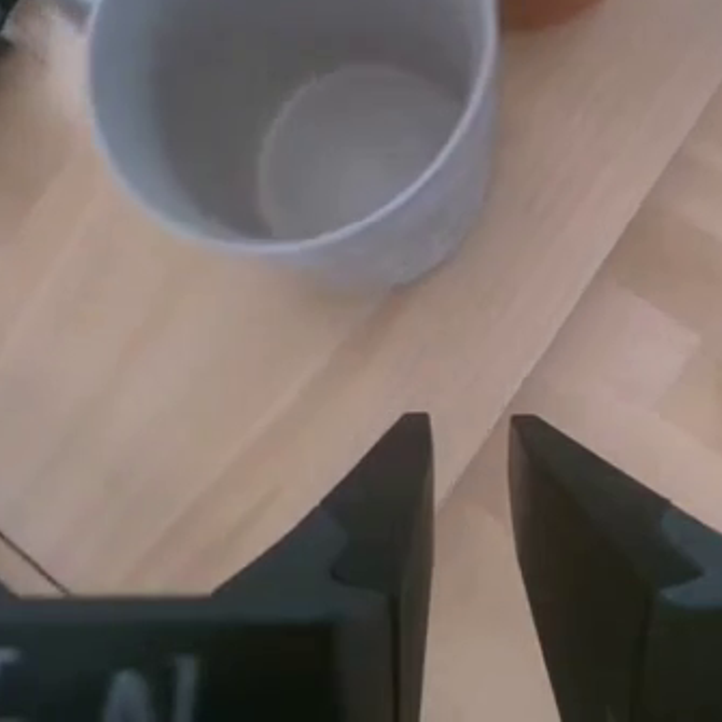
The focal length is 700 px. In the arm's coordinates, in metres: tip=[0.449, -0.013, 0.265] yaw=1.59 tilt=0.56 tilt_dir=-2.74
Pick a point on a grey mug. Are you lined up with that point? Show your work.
Grey mug: pixel (292, 106)
Going straight down, the gripper lands at: (550, 449)
Offset right in the picture ≈ -0.082 m
Offset up in the picture ≈ 0.122 m
Picture right, in the arm's axes = (cos(yaw), sin(yaw)) = (cos(1.59), sin(1.59)) = (-0.019, 1.000)
Picture up, in the arm's axes = (-sin(yaw), cos(yaw)) = (-1.000, -0.019)
Move = offset right × picture right + offset up × picture up = -0.082 × (-0.019, 1.000) + 0.122 × (-1.000, -0.019) = (-0.120, -0.084) m
Target = tip + move = (0.449, -0.013) + (-0.120, -0.084) = (0.329, -0.097) m
Length of the move = √((-0.120)² + (-0.084)²) = 0.146 m
Lined up (within 0.02 m)? 0.146 ≥ 0.02, so no
